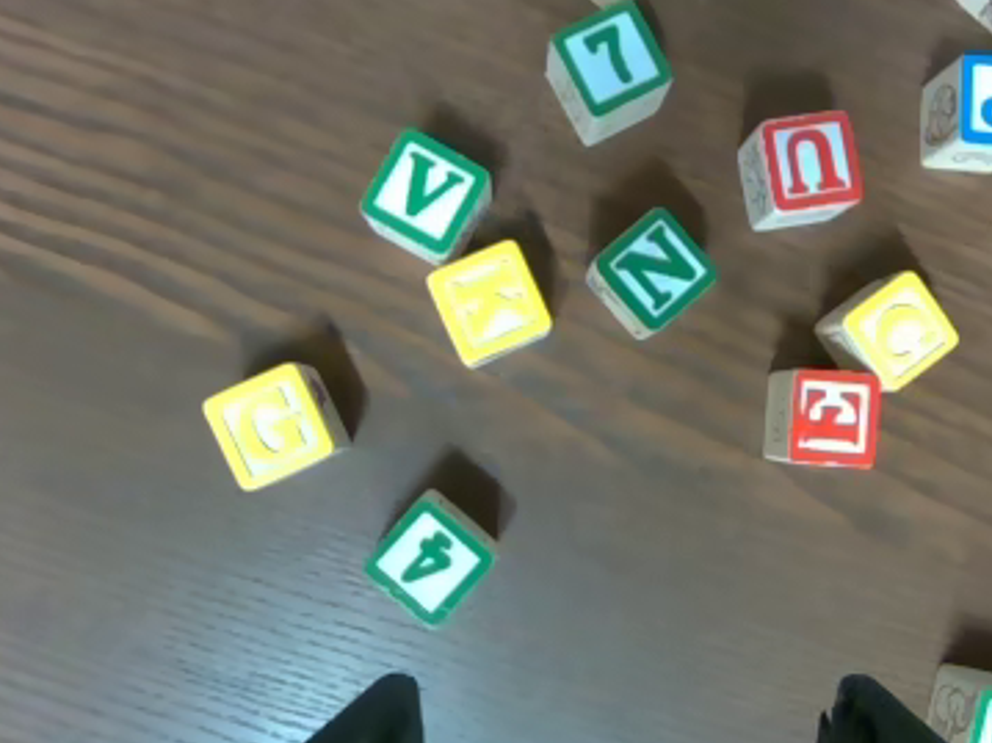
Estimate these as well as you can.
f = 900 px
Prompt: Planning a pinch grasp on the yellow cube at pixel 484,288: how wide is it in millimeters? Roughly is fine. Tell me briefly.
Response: Something like 29 millimetres.

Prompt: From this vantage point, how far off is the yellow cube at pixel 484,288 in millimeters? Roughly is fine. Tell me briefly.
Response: It's roughly 275 millimetres from the lens.

